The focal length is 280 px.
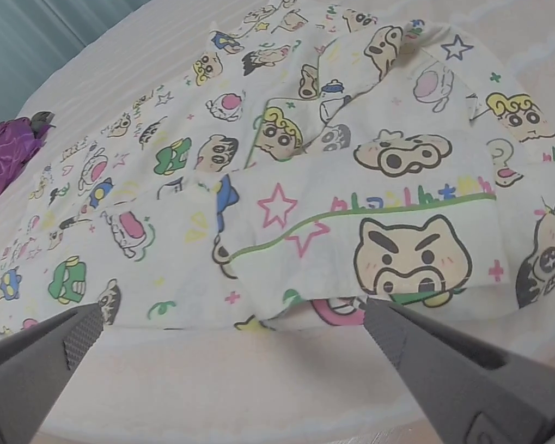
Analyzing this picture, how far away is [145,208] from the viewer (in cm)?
21.8

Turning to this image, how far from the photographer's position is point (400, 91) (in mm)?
202

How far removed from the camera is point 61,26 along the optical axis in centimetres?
103.0

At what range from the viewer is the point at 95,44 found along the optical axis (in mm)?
919

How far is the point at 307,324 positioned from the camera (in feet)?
0.497

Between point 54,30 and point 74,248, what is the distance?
1.709 meters

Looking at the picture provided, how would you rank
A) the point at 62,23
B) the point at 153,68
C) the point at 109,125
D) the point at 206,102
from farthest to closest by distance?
the point at 62,23, the point at 153,68, the point at 109,125, the point at 206,102

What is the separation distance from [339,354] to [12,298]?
0.330 meters

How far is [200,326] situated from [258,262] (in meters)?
0.054

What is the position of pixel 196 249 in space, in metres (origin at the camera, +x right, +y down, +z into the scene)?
(-0.053, 0.019, 0.185)

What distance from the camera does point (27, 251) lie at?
26.4cm

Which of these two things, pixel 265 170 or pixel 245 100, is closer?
pixel 265 170

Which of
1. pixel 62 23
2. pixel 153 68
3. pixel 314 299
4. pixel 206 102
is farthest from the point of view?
pixel 62 23

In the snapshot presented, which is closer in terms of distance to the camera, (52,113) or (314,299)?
(314,299)

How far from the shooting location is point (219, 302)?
0.163m

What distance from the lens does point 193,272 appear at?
0.177 m

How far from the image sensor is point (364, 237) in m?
0.139

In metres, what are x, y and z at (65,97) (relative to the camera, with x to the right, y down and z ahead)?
(-0.639, -0.360, 0.642)

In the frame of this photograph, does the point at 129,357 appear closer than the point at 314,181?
No

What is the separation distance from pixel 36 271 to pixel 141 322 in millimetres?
173

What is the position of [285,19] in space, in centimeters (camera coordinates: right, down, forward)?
(1.8, -23.9, 28.5)

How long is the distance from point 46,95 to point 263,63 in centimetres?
114.9

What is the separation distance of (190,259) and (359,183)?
116mm
